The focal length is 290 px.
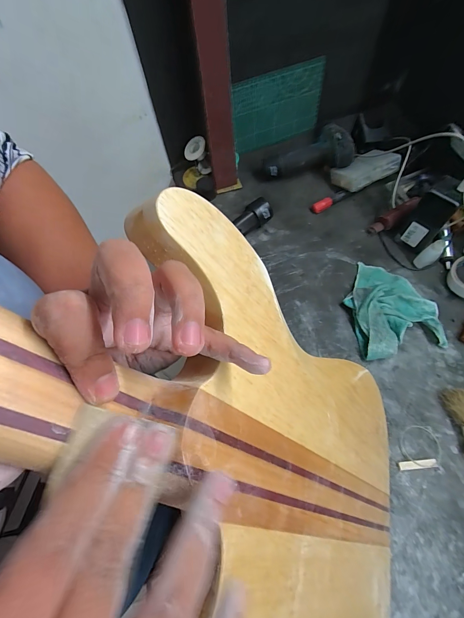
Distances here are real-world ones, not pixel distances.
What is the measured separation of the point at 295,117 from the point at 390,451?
69.5 centimetres

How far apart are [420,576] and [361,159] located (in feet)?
2.294

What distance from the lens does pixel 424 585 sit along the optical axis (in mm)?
358

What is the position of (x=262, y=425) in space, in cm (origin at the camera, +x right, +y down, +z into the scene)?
(2.0, 7.9, 19.4)

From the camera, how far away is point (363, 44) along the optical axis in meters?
0.609

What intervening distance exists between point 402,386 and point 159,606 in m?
0.470

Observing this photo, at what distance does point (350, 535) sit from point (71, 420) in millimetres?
291

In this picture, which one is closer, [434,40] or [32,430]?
[32,430]

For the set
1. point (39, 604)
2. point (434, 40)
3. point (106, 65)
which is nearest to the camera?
point (39, 604)

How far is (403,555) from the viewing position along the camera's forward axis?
1.227ft

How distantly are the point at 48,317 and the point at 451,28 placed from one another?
85.6 centimetres

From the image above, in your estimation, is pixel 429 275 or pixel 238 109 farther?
pixel 238 109

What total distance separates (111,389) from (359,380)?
0.310 meters

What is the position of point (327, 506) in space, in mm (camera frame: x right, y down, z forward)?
(82, 170, 247)

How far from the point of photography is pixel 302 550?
0.681 feet

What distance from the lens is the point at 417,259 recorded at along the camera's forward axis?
0.533 m

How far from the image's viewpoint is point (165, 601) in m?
0.098

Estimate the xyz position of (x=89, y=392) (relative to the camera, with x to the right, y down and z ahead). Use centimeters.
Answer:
(-6.0, 3.5, 12.1)

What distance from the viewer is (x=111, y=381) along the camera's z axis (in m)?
0.127

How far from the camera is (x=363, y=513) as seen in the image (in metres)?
0.307

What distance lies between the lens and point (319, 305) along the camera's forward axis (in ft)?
1.717

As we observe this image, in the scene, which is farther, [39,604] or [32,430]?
[32,430]

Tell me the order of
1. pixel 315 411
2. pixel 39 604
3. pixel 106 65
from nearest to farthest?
pixel 39 604 < pixel 315 411 < pixel 106 65
